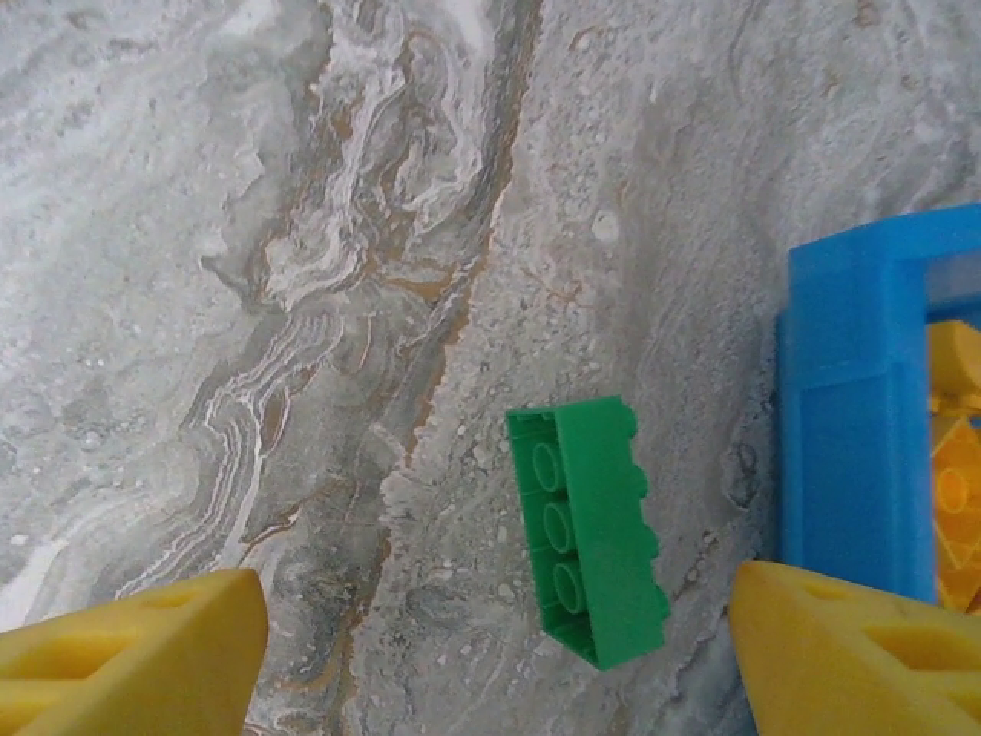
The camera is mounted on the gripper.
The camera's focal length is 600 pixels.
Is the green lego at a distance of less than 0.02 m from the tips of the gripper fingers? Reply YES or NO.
NO
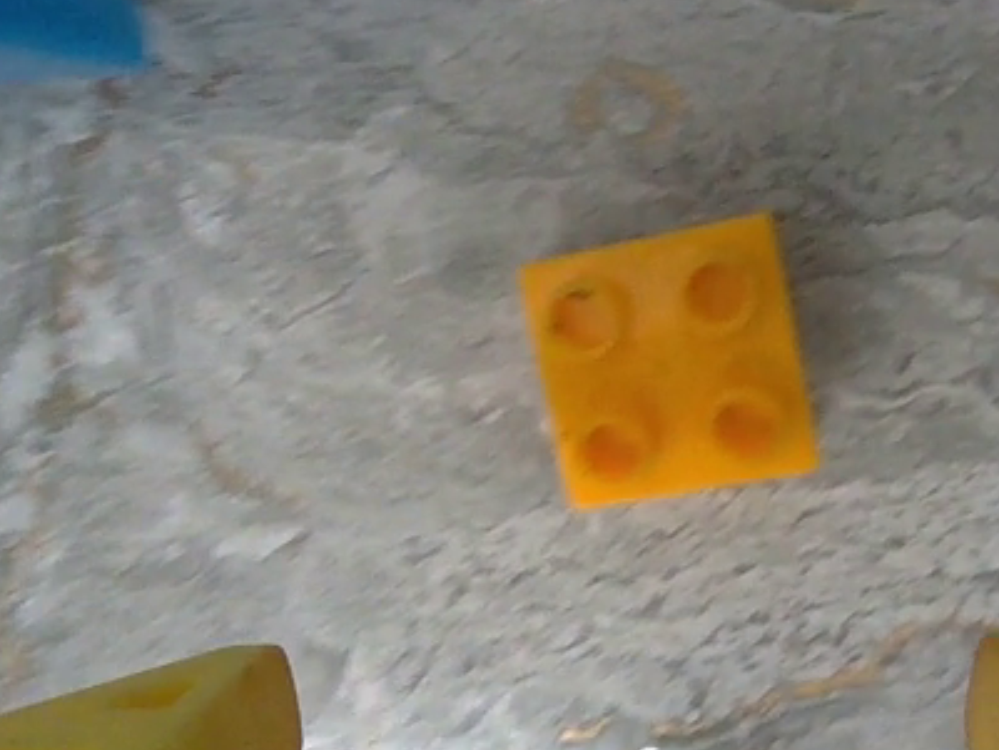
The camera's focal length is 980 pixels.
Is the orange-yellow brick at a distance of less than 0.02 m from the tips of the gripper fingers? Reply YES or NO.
NO
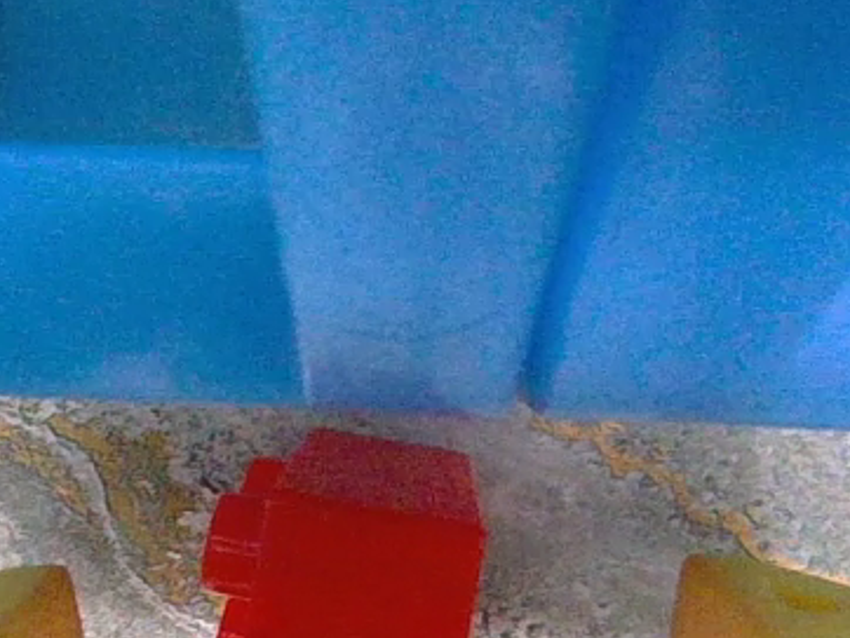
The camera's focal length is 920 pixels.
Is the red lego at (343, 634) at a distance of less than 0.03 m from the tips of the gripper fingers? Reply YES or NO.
YES
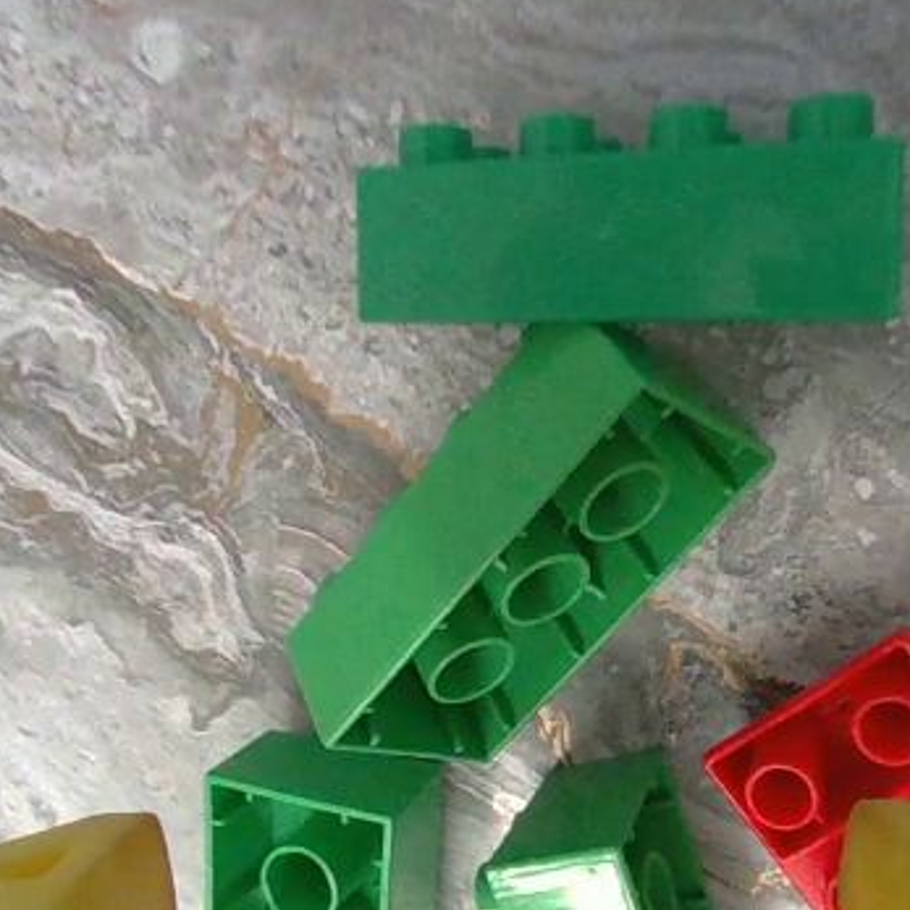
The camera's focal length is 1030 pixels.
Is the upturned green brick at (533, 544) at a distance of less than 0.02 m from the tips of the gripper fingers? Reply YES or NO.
NO
